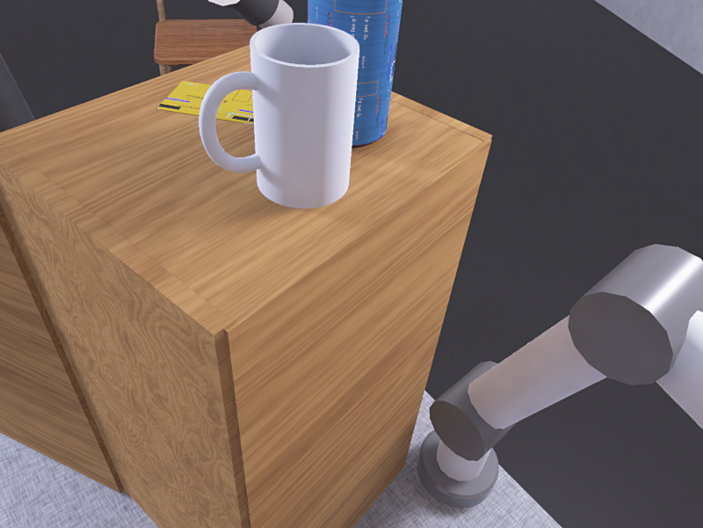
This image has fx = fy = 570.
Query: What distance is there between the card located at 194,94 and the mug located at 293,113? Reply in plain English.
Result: The vector from the card located at 194,94 to the mug located at 293,113 has a length of 19.2 cm.
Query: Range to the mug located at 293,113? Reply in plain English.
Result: The z-distance from the camera to the mug located at 293,113 is 34.2 cm.
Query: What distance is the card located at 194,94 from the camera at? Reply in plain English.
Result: The card located at 194,94 appears at a camera distance of 49.6 cm.
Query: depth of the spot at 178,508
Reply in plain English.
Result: The spot at 178,508 sits 60.6 cm from the camera.
